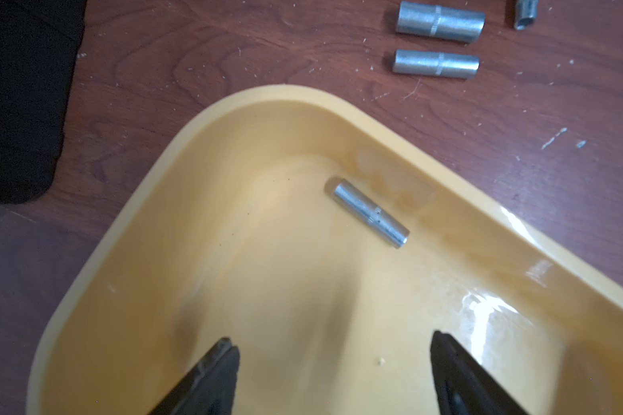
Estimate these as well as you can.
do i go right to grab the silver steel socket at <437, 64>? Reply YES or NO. YES
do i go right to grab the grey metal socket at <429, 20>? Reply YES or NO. YES
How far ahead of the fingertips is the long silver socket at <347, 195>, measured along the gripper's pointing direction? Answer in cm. 6.9 cm
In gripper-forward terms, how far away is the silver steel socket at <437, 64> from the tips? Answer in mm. 107 mm
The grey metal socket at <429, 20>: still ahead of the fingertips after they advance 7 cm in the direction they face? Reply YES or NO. YES
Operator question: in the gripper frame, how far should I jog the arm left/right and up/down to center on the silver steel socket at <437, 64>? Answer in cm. right by 5.7 cm / up by 7.9 cm
